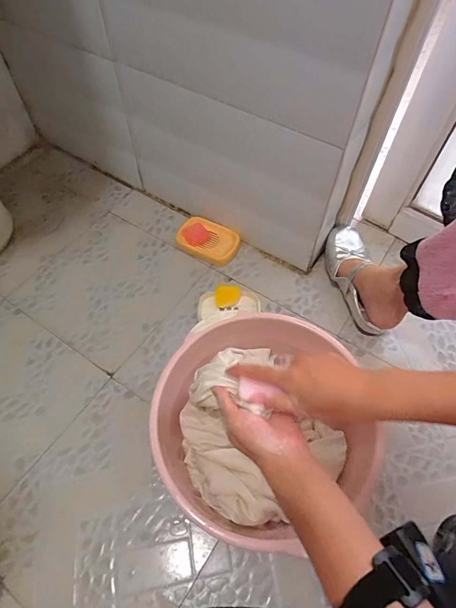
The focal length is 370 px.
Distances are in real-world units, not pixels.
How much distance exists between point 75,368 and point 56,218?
38.1cm

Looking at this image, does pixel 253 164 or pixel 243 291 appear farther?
pixel 243 291

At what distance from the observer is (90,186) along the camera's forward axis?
89.9cm

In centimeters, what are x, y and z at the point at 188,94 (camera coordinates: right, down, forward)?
(-6.6, -34.8, 61.1)

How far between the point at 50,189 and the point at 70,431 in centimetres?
57.8

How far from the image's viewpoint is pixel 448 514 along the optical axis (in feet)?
1.770

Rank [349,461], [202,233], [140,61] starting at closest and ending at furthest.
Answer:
[349,461] → [140,61] → [202,233]

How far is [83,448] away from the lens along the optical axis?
0.593 m

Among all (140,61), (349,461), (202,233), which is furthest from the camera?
(202,233)

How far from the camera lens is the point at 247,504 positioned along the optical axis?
452mm

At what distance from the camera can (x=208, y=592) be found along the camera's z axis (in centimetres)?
49.5

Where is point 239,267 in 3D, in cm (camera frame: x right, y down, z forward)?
(2.4, -7.8, 77.9)

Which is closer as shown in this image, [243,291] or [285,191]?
[285,191]

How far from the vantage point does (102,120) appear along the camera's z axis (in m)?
0.782

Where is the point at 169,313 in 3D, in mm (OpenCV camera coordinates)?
(-116, 19, 731)

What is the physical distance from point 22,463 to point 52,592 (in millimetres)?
184

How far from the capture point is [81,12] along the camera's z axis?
611 mm

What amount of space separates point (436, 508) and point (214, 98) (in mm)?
711

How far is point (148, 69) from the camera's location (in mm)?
622

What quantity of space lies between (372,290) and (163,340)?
390mm

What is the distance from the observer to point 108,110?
2.450 ft

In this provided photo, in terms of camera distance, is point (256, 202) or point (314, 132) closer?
point (314, 132)

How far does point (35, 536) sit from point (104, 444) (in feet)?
0.481
